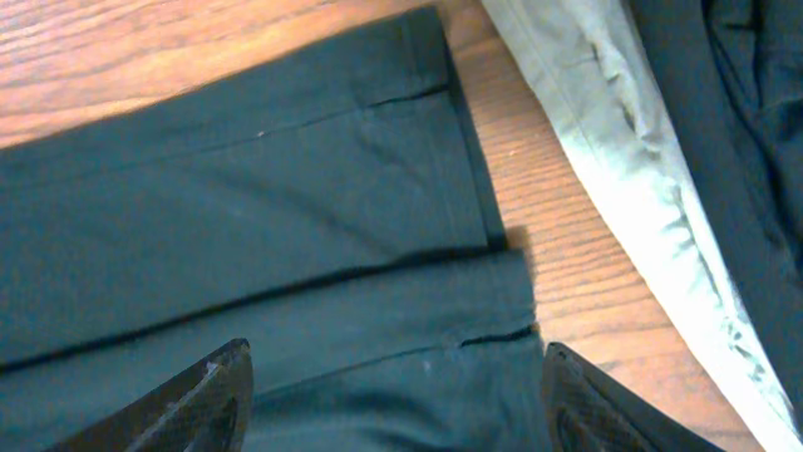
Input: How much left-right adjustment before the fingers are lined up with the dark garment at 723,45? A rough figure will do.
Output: About 6 inches right.
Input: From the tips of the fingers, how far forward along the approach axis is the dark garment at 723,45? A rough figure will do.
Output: Estimated 5 inches.
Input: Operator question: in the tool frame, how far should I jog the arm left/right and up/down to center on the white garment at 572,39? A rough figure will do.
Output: It's 3 inches right and 3 inches up.
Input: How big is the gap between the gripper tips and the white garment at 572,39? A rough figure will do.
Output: I'd put it at 7 inches.
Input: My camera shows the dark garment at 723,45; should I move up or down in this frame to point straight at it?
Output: It's up.
